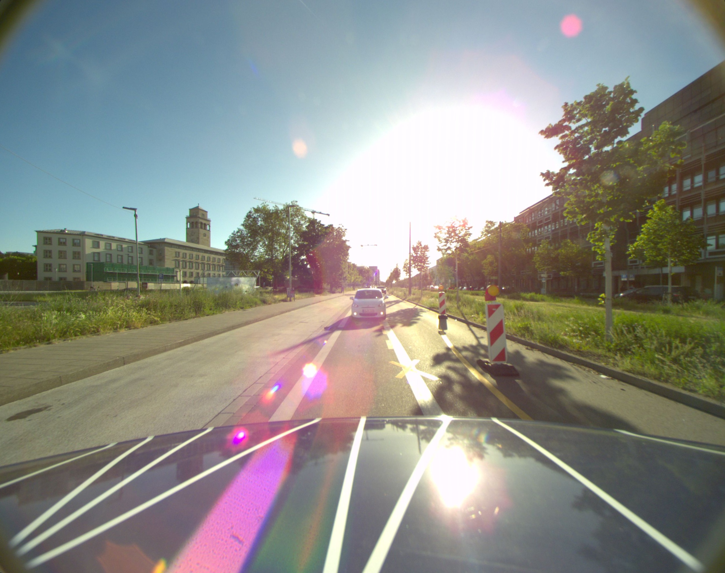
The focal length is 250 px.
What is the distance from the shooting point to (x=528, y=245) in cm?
5573

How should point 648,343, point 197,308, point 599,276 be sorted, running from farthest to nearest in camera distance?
1. point 599,276
2. point 197,308
3. point 648,343

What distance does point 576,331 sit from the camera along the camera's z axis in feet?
22.3

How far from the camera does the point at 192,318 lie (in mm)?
10556

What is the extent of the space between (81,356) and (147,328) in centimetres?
330

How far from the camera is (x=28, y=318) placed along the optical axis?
638 cm

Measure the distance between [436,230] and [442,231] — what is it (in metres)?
0.42

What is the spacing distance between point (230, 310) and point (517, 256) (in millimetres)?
71521

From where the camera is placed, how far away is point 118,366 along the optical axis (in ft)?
16.0

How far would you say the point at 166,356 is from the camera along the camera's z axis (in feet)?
19.4

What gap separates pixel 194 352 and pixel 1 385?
289 cm

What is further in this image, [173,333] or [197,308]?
[197,308]

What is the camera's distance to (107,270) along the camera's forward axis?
7323 cm

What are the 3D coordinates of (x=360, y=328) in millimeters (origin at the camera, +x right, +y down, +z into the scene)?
(-147, 1599, 10516)

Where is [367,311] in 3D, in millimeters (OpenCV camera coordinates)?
(187, 1063, 12357)

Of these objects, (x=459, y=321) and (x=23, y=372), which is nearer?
(x=23, y=372)

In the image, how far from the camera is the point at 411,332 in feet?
30.4

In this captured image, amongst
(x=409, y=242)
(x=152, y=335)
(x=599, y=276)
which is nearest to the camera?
(x=152, y=335)

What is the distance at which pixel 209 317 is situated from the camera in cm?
1148

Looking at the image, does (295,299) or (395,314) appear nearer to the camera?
(395,314)

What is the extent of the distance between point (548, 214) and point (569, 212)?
196 feet

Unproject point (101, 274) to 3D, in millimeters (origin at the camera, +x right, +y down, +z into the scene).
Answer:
(-75321, -4329, 73034)

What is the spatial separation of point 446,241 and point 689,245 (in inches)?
521
